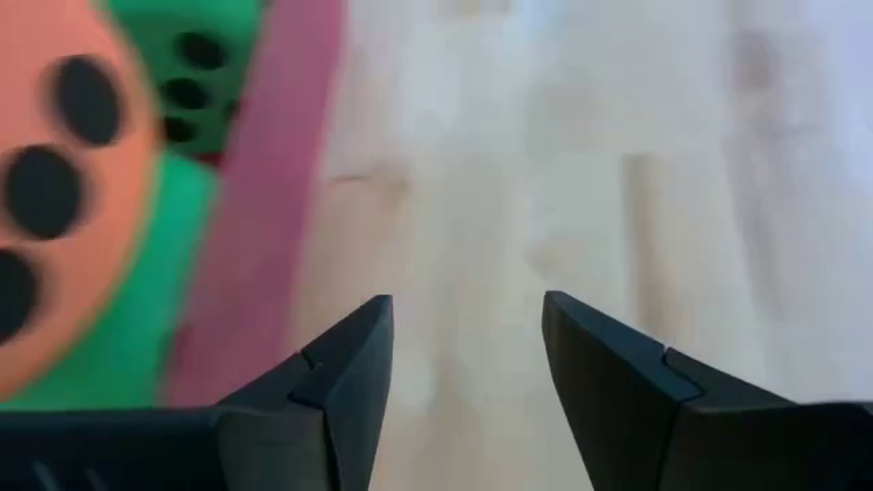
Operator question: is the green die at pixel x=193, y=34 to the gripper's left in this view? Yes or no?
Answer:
Yes.
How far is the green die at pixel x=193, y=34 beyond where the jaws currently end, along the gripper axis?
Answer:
The green die at pixel x=193, y=34: 60 millimetres.
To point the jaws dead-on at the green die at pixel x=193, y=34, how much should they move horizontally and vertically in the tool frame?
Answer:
You'd move 88 millimetres left and 69 millimetres up.
